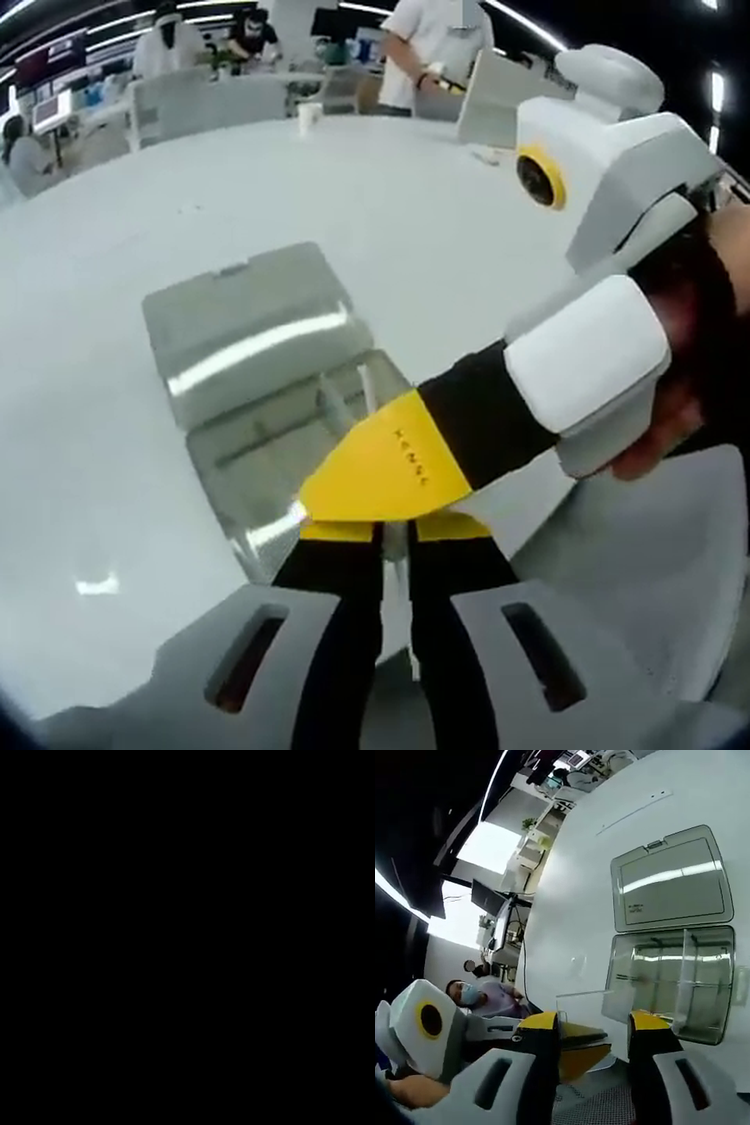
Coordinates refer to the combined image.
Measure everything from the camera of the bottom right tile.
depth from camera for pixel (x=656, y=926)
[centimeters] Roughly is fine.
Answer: Close to 18 cm.
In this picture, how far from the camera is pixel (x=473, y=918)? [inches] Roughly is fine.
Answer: Approximately 134 in.
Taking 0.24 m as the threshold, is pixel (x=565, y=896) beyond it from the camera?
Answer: yes
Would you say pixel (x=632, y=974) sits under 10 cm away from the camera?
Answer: no
